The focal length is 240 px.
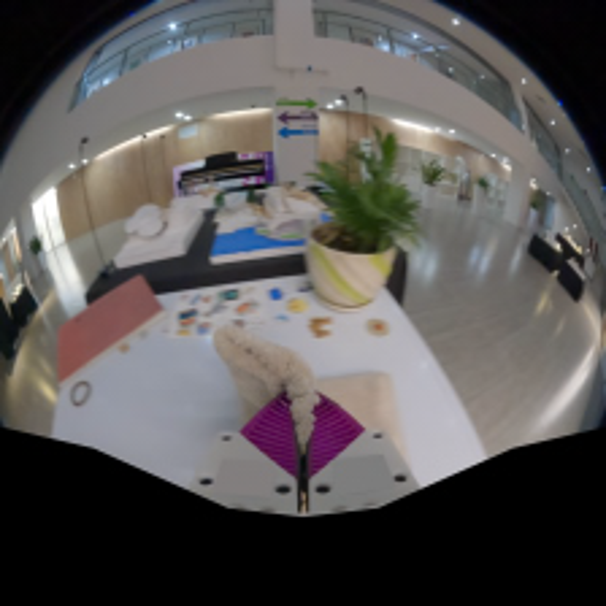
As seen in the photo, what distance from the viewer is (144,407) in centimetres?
30.2

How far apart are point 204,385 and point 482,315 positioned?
88.73 inches

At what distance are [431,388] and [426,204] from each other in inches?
203.25

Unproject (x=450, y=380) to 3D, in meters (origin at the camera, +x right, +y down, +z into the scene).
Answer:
(0.936, 0.496, 1.233)

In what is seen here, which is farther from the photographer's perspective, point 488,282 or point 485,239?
point 485,239

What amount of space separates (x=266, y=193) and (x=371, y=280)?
1.108 meters

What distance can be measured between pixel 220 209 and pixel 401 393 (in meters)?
1.197

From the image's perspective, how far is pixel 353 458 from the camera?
0.253ft

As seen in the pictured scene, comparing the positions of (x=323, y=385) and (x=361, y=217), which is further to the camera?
(x=361, y=217)

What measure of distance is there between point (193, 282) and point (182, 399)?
443mm

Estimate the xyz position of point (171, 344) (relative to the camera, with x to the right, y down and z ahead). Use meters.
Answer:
(-0.264, 0.086, 0.417)

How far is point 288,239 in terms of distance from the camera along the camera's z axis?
0.763 metres

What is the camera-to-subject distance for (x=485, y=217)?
448.2cm

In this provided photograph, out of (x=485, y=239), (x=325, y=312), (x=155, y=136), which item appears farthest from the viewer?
(x=155, y=136)

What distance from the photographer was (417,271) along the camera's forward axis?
2.246 m

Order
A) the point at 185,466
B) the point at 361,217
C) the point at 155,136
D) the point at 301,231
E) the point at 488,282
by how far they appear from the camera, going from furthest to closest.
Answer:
1. the point at 155,136
2. the point at 488,282
3. the point at 301,231
4. the point at 361,217
5. the point at 185,466

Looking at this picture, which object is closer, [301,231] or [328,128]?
[301,231]

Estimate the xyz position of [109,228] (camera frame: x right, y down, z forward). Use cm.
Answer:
(-469.2, -177.9, 401.3)

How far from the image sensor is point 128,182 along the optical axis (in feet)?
12.662

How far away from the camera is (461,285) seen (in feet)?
6.771

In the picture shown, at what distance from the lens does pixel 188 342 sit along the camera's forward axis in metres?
0.426

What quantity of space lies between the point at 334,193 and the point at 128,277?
761 mm

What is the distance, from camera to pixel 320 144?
453.1 cm
